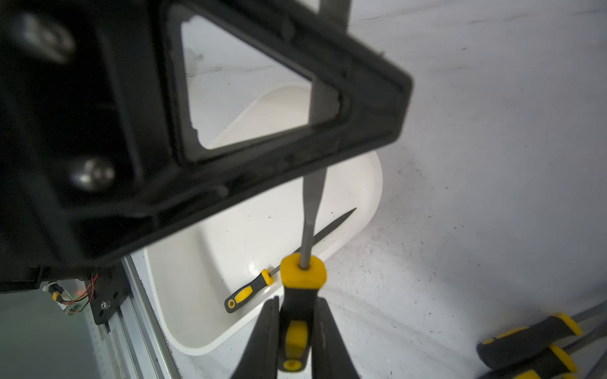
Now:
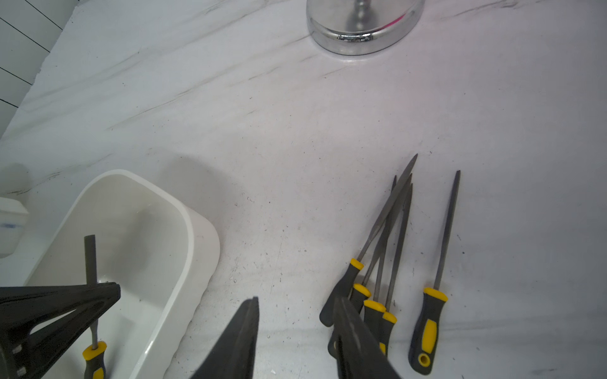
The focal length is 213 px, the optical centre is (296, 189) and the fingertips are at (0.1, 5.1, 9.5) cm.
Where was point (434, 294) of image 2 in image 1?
out of view
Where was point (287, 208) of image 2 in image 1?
[470, 205]
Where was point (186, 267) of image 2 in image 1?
[363, 210]
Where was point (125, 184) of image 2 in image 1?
[297, 102]
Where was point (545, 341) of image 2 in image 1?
out of view
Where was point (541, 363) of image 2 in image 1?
out of view
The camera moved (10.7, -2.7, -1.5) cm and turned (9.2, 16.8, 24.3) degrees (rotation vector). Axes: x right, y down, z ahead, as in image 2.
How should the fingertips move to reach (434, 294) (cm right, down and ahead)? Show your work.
In image 1: out of view, so can't triangulate
Estimated depth ≈ 18.1 cm
Right of the camera ≈ 11.8 cm
Down from the camera ≈ 8.4 cm
From the fingertips = (right, down, depth) - fingertips = (11.8, 8.4, 18.1) - (0.1, 5.1, 9.5) = (11.7, 3.3, 8.6) cm
Is that point where the fingertips would close? no
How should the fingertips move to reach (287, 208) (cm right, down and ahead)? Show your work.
In image 1: (470, 205)
Lens distortion: small
With the camera's turn undone = (470, 205) rotated by (-9.2, -16.8, -24.3) degrees = (385, 184)
Shift in x = 385 - 287 = 98 px
Pixels from centre = 385 - 296 = 89 px
Depth = (focal length × move right - pixels from centre × move ahead) / shift = (213 × 10.7 - 89 × (-1.5)) / 98 = (2279.1 - (-133.5)) / 98 = 2412.6 / 98 = 24.6 cm
Right of the camera = (x - centre x) × depth / focal length = (287 - 296) × 24.6 / 213 = -1.0 cm
Down from the camera = (y - centre y) × depth / focal length = (208 - 189) × 24.6 / 213 = 2.2 cm
From the fingertips = (right, down, depth) - fingertips = (-1.0, 2.2, 24.6) - (0.1, 5.1, 9.5) = (-1.1, -2.9, 15.1) cm
Is that point where the fingertips would close? no
